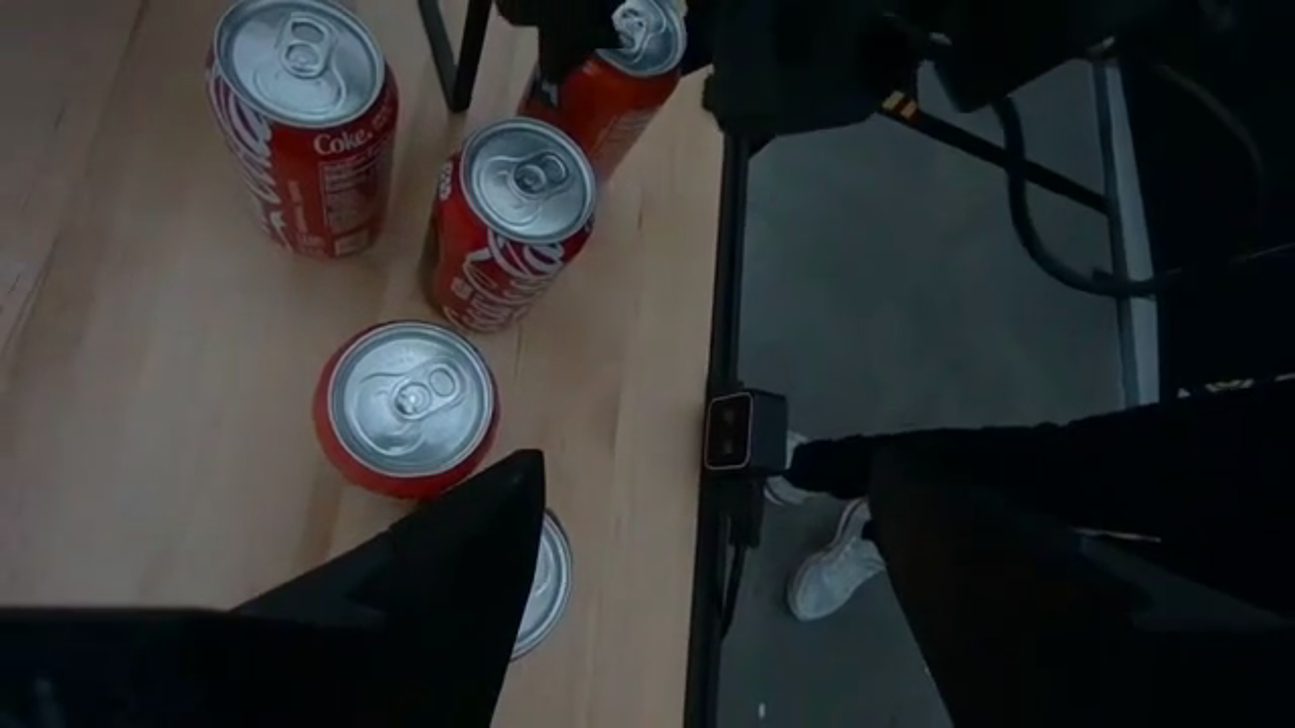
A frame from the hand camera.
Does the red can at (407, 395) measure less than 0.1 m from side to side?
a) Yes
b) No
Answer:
a
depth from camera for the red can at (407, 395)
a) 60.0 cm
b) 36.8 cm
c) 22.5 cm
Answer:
c
